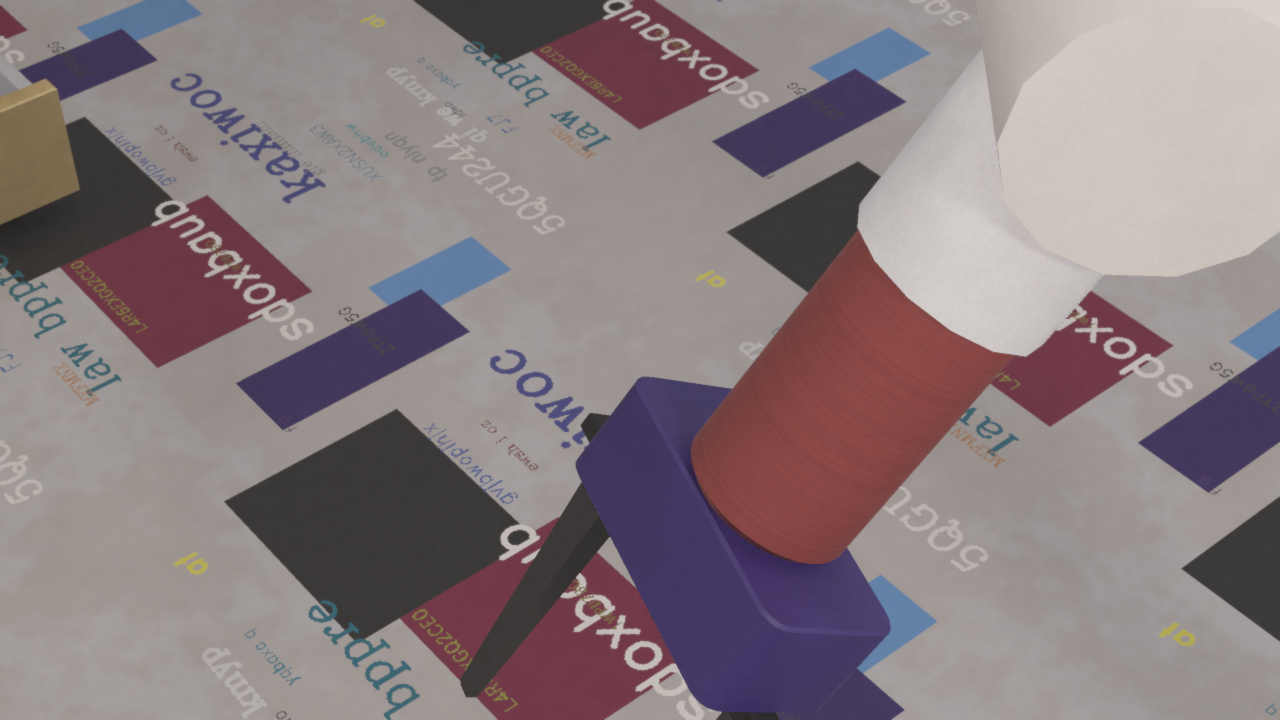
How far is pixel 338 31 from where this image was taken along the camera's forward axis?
4.265 feet

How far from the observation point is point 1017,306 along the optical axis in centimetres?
47.0

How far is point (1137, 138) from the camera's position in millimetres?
433

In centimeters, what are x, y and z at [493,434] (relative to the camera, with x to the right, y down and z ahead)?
(-7.2, 3.7, 104.2)

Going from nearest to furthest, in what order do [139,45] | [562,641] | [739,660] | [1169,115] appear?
1. [1169,115]
2. [739,660]
3. [562,641]
4. [139,45]

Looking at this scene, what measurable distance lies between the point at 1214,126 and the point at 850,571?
157mm

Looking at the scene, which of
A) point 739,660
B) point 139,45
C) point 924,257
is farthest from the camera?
point 139,45

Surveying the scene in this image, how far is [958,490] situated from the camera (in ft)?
3.33

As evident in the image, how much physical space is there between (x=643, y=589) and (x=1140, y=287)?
656 millimetres

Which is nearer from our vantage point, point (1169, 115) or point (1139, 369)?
point (1169, 115)

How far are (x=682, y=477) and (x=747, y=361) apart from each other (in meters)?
0.56

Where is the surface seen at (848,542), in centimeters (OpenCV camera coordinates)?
(5.1, 4.5, 52.2)

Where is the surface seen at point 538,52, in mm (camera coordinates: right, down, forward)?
(-61, -186, 1284)

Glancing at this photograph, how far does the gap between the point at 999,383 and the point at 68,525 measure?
46.1 centimetres

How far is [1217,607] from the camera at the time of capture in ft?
3.15

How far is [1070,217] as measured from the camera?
44.7 centimetres

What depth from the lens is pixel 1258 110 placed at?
0.43 m

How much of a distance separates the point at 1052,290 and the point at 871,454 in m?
0.06

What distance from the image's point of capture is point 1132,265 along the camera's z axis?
45.6 centimetres

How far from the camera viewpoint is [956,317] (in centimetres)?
47.1

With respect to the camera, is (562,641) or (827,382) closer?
(827,382)

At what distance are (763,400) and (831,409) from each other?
0.76 inches

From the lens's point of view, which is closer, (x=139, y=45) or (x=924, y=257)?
(x=924, y=257)
